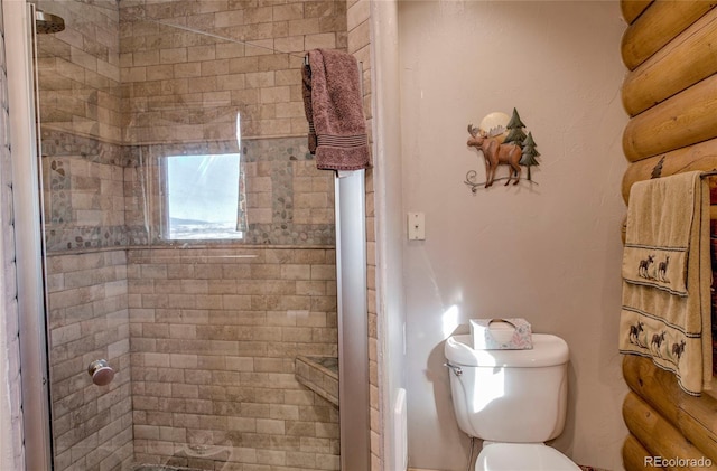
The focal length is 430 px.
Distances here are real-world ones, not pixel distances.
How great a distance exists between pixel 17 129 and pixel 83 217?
0.37 m

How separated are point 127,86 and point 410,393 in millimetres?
1792

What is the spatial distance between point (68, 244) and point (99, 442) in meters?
0.75

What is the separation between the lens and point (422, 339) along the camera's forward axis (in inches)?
78.0

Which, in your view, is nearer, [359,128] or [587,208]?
[359,128]

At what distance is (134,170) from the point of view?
67.3 inches

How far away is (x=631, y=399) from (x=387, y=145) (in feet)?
4.91

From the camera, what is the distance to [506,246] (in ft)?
6.30

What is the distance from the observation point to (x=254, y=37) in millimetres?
1928

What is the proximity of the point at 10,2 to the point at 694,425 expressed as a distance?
2479 millimetres

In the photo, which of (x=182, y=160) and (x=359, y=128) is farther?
(x=182, y=160)

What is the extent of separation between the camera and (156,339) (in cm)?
172

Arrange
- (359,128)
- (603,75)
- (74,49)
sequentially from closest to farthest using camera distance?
1. (359,128)
2. (74,49)
3. (603,75)

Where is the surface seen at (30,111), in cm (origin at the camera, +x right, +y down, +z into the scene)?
(-99, -38, 129)

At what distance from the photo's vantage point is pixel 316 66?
1.21m

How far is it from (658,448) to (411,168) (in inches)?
57.0

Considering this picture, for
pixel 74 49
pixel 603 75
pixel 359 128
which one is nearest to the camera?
pixel 359 128

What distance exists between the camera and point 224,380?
1756 millimetres

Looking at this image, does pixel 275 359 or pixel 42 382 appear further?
pixel 275 359

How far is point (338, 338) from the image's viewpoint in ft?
4.61

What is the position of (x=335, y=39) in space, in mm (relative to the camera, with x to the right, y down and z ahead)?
(-93, -797, 1739)

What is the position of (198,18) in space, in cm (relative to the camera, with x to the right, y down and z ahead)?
(-73, -100, 196)

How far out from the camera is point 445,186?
6.38 ft
